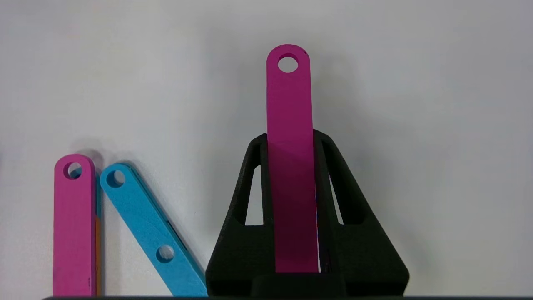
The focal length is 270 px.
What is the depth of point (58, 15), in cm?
16.3
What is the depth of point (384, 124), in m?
0.17
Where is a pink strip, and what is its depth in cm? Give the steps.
Location: (75, 191)
Endpoints: (54, 225), (95, 225)
Span in the image = 95 − 54 = 41 px
Physical span ≈ 2.1 cm
Depth = focal length × physical span / span in the image = 270 × 2.1 / 41 = 13.8 cm
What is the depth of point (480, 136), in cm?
17.8
